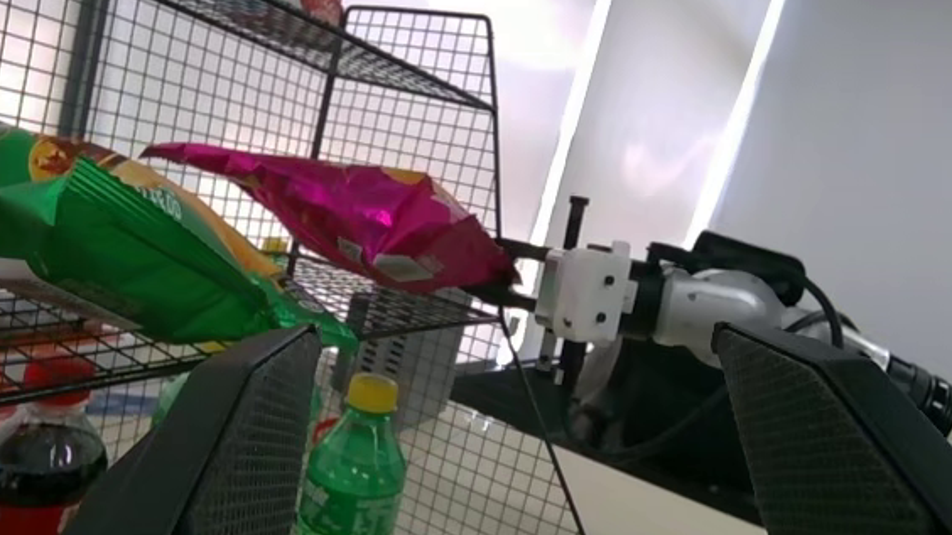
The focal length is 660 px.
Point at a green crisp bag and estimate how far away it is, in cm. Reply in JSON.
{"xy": [21, 208], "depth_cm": 15.6}
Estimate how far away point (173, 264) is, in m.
0.19
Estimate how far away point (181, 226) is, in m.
0.18
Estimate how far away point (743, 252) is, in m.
0.42
